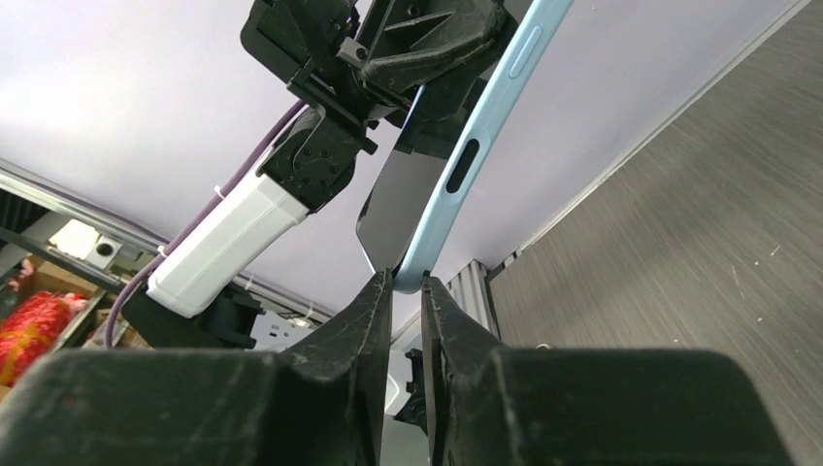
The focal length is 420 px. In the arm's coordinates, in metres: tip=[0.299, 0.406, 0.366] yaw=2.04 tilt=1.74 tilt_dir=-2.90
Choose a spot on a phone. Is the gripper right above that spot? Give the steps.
Phone: pixel (438, 154)
Where the gripper would land: (405, 281)
Error right in the image ≈ 0.034 m
Error up in the image ≈ 0.032 m
Image right, in the arm's axes = (cos(yaw), sin(yaw)) = (cos(2.04), sin(2.04)) = (-0.452, 0.892)
Image up, in the arm's axes = (-sin(yaw), cos(yaw)) = (-0.892, -0.452)
Move = error right × image right + error up × image up = 0.034 × (-0.452, 0.892) + 0.032 × (-0.892, -0.452) = (-0.044, 0.016) m
Target = tip + move = (0.299, 0.406) + (-0.044, 0.016) = (0.255, 0.422) m
Distance to move = √((-0.044)² + 0.016²) = 0.047 m
Lined up (within 0.02 m)? 0.047 ≥ 0.02, so no
